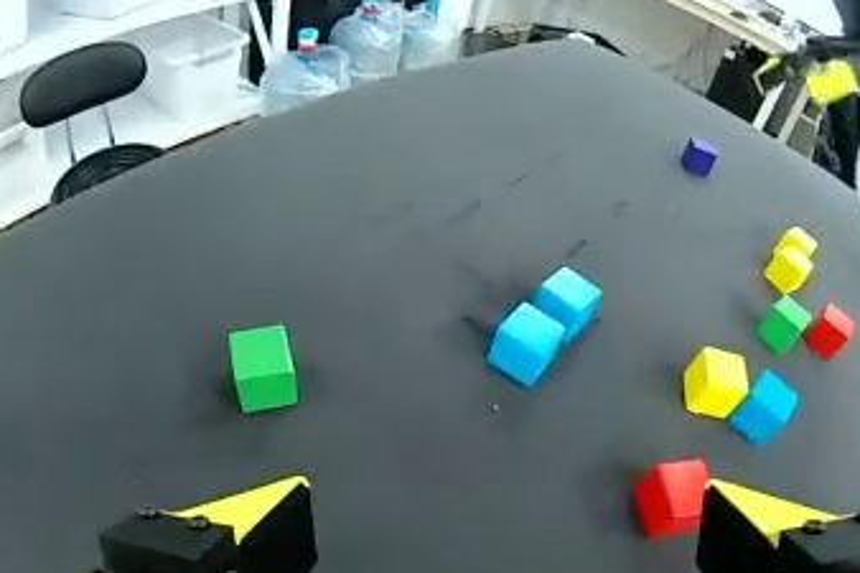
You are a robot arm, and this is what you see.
**Question:** If a robot asked for the item further left, in the camera's view, chose wrongly, which did it take, the yellow cube at (716, 380) or the blue cube at (527, 337)?
**Answer:** The yellow cube.

**Question:** If a robot mixed up left and right and fetched what it thought was the left one of the blue cube at (527, 337) and the red cube at (670, 495) in this image, which would it bring, the blue cube at (527, 337) or the red cube at (670, 495)?
**Answer:** The red cube.

**Question:** After turning the picture upside down, would the red cube at (670, 495) end up nearer the top edge than the blue cube at (527, 337)?
**Answer:** Yes.

**Question:** Which way, left or right, is the wrong direction to pan the camera to centre the yellow cube at (716, 380)?
**Answer:** Left.

**Question:** For someone standing behind the camera and looking the same way, is the red cube at (670, 495) to their left or right?
**Answer:** Right.

**Question:** Would a gripper entering from the left border of the photo reach the green cube at (263, 362) sooner than one entering from the right border?
**Answer:** Yes.

